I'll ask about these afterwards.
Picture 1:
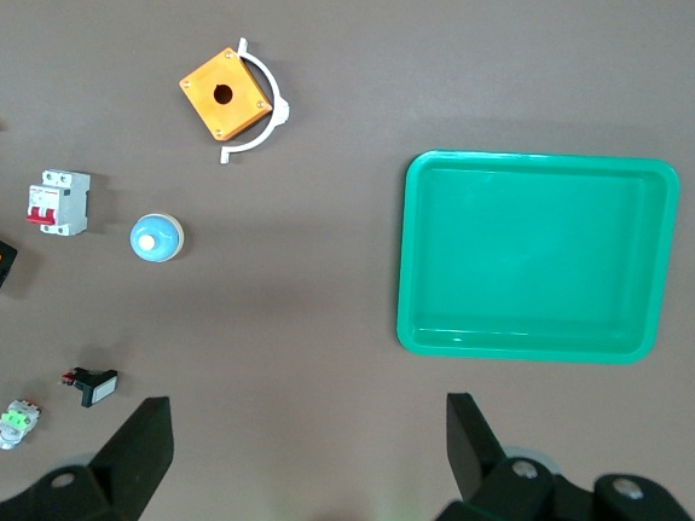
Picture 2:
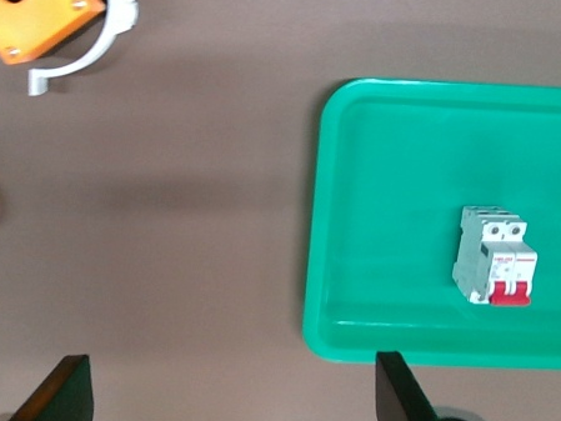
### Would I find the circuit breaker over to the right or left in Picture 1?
left

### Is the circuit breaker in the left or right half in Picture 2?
right

